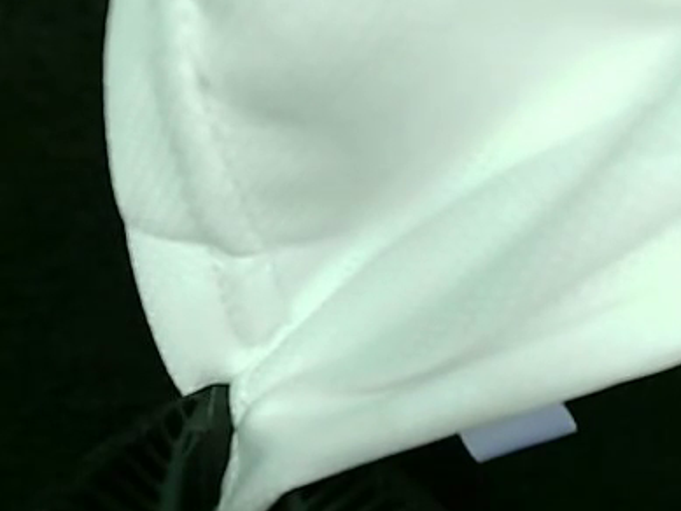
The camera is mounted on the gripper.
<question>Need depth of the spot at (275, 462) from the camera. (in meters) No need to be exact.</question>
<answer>About 0.12 meters</answer>
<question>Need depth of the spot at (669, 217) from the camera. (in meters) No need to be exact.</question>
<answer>About 0.13 meters</answer>
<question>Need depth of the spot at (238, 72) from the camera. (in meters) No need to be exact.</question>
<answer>About 0.12 meters</answer>
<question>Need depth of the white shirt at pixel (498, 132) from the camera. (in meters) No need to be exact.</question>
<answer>About 0.13 meters</answer>
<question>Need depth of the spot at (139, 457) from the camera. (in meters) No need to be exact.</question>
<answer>About 0.11 meters</answer>
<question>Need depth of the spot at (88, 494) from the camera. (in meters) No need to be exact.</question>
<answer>About 0.10 meters</answer>
